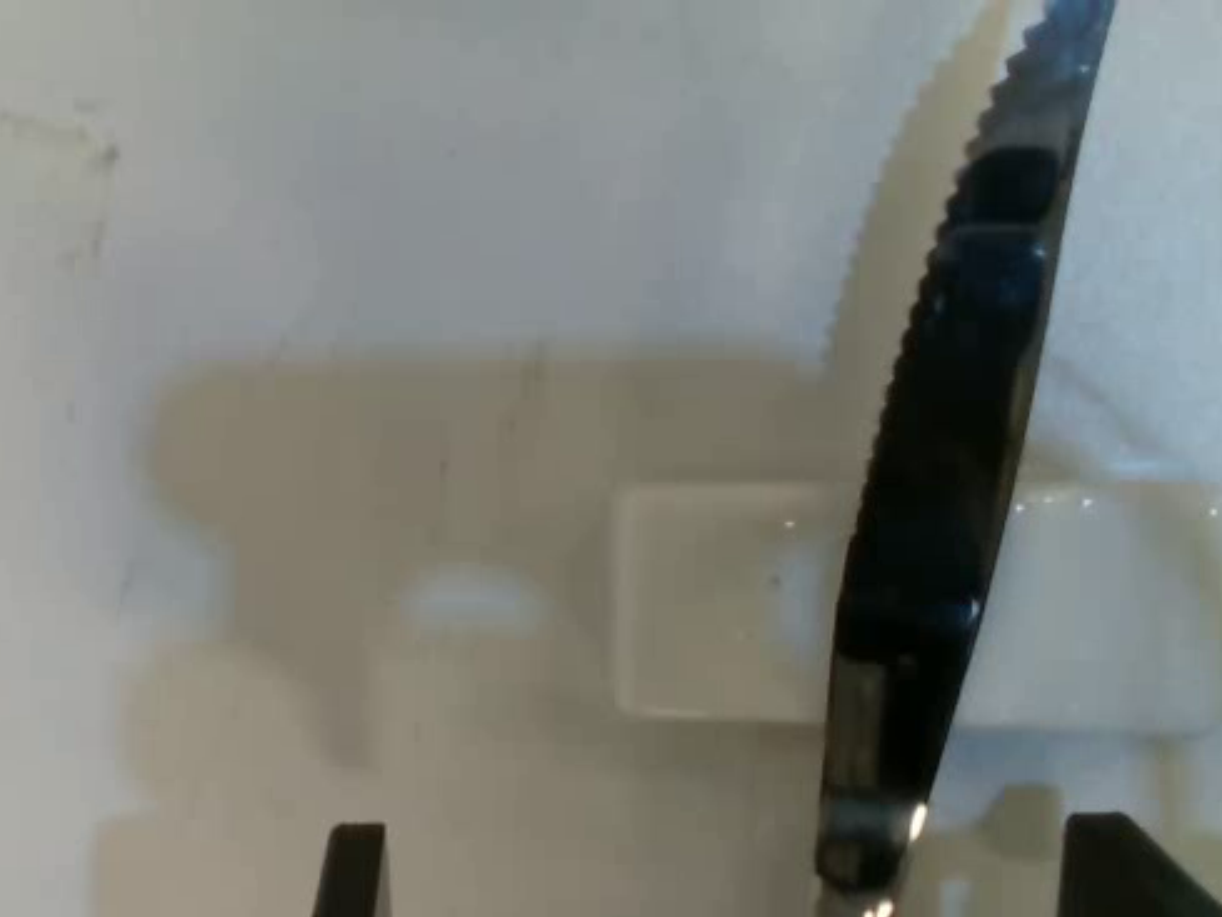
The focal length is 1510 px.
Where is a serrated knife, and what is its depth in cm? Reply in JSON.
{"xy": [940, 500], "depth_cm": 18.2}
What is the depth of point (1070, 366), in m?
0.20
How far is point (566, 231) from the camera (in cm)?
21.1
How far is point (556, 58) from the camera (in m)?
0.21
